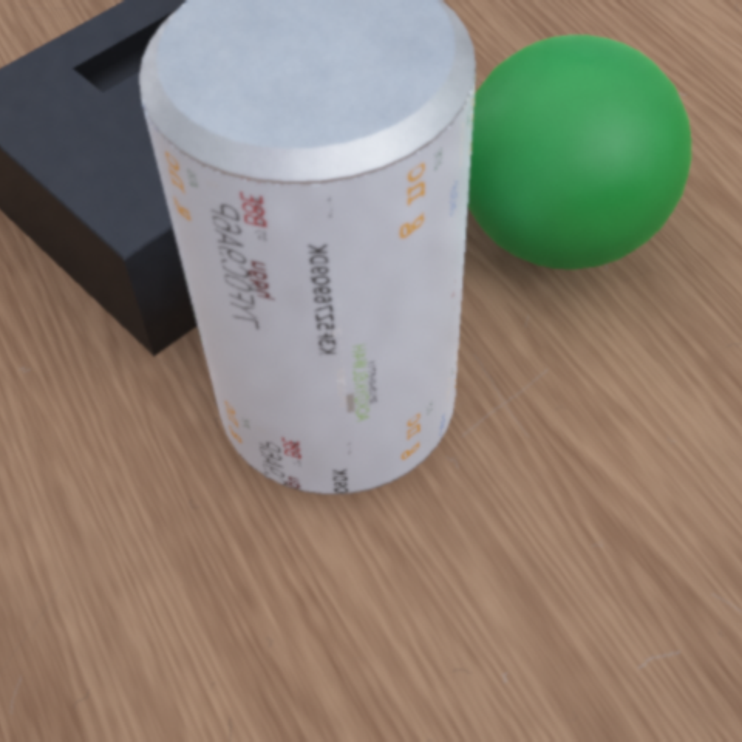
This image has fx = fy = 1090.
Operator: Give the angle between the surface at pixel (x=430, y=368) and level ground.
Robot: 90°
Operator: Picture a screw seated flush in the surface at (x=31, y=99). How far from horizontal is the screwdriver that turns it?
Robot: 90°
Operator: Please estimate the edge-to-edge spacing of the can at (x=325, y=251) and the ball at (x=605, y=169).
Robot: 2.6 centimeters
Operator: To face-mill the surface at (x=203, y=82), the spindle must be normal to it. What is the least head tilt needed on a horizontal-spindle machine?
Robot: 90°
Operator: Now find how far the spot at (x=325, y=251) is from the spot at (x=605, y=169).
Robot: 10.8 centimeters
